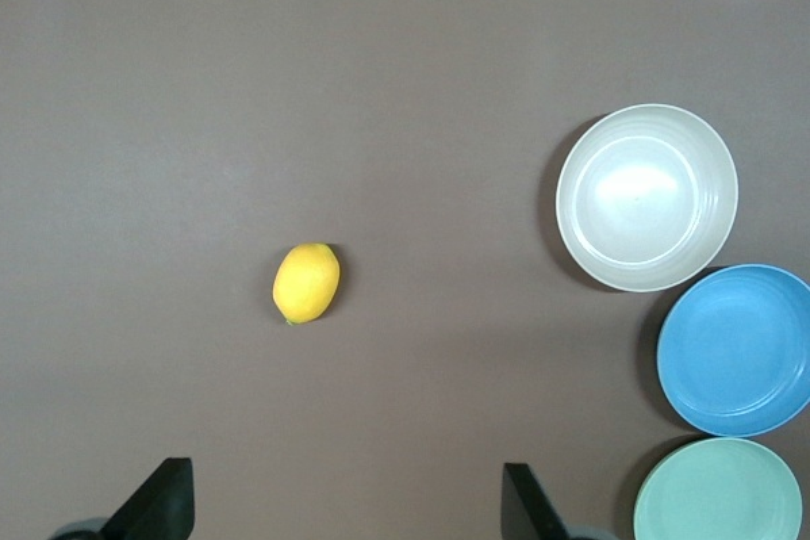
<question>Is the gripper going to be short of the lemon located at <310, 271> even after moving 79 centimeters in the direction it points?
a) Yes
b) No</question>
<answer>b</answer>
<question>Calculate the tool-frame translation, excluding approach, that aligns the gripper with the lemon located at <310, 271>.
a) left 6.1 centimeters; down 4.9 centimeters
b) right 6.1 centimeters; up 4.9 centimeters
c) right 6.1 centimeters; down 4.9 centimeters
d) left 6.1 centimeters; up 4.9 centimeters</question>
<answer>d</answer>
